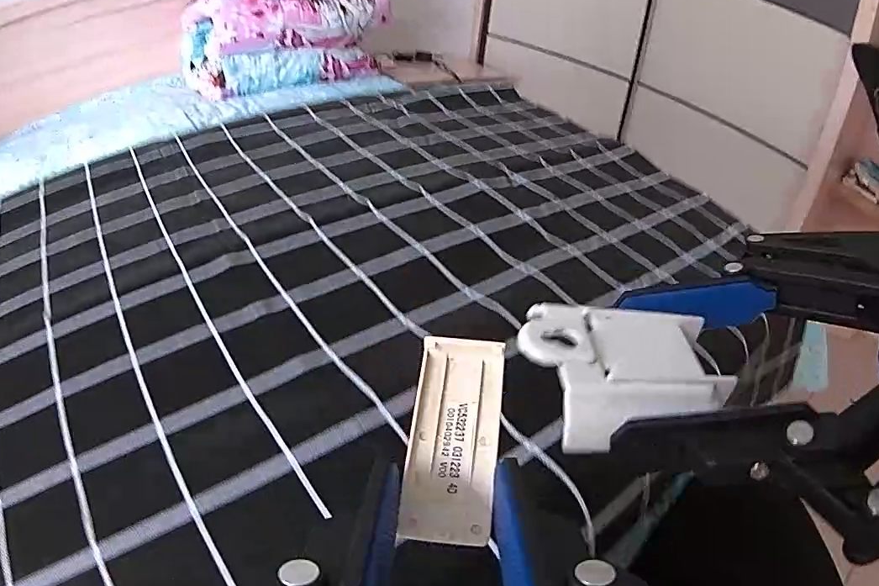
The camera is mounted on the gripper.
In this image, is the beige strip narrower than 5 centimetres? yes
Estimate how far from the lens the beige strip is. I need it in cm. No need to be exact. around 13 centimetres
